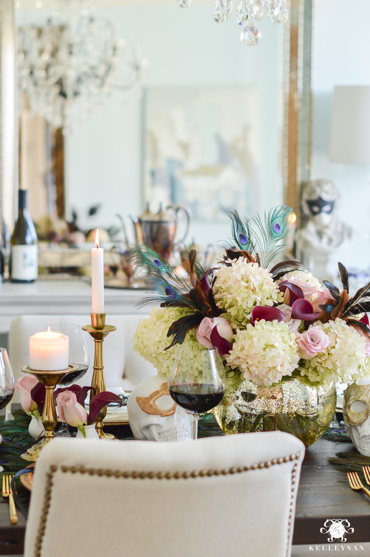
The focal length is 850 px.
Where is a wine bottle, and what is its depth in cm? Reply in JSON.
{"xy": [23, 245], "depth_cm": 291.0}
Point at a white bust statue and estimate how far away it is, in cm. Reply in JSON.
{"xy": [321, 226], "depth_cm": 318.7}
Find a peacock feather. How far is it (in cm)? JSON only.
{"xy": [177, 289], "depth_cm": 156.3}
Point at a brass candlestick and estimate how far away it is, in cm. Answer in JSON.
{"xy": [98, 365], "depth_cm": 158.7}
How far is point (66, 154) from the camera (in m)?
3.055
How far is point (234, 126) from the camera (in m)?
3.120
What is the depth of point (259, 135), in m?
3.158
